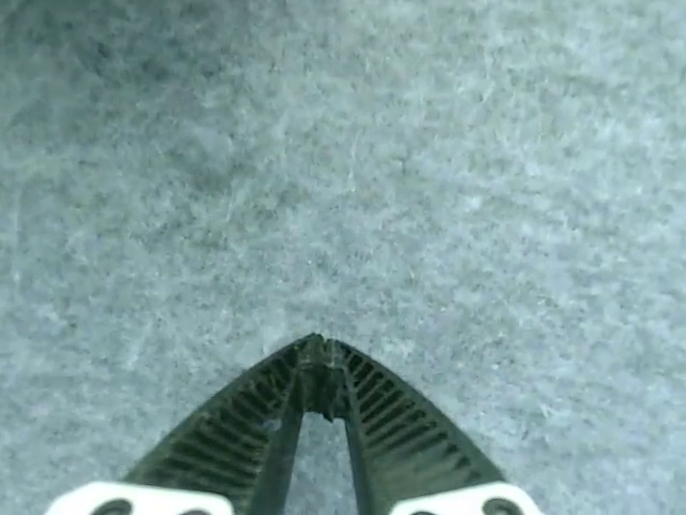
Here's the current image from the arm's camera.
### Tell me the distance from the camera to the point at [587, 201].
a: 27.1 centimeters
b: 13.7 centimeters
c: 9.8 centimeters
d: 19.3 centimeters
b

### Along the viewing direction, how far away is the point at [60, 203]?
a: 30.7 centimeters
b: 14.8 centimeters
b

### What depth would a depth sensor at the camera report for the point at [474, 256]?
a: 24.8 centimeters
b: 13.7 centimeters
c: 7.6 centimeters
d: 4.2 centimeters
b

### need distance the point at [587, 201] to the point at [60, 203]
a: 26.7 centimeters
b: 9.1 centimeters
c: 15.6 centimeters
d: 45.8 centimeters
c

### Say the depth of the point at [267, 241].
a: 6.8 centimeters
b: 14.2 centimeters
b

### Camera distance of the point at [526, 341]?
a: 13.3 centimeters
b: 3.3 centimeters
c: 26.7 centimeters
d: 6.6 centimeters
a

